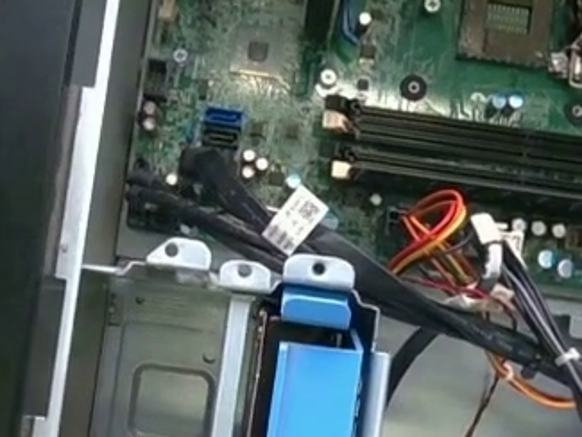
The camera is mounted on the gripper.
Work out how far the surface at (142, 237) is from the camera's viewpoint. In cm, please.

Looks like 32.0 cm.

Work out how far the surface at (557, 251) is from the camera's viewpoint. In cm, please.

Looks like 32.1 cm.

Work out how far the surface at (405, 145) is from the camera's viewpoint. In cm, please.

Looks like 31.3 cm.

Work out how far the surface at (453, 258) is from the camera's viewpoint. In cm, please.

Looks like 26.9 cm.

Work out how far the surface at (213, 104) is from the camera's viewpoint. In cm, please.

Looks like 32.0 cm.

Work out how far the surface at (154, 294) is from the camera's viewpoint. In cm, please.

Looks like 32.4 cm.

